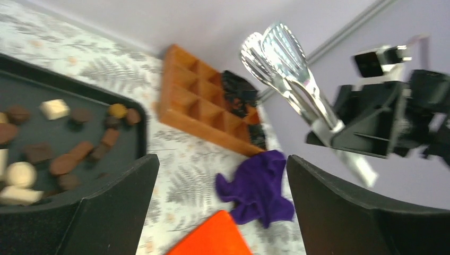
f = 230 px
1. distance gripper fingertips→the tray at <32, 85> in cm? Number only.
39.5
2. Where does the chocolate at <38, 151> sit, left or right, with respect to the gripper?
left
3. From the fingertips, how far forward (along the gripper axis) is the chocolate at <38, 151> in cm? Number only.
9.5
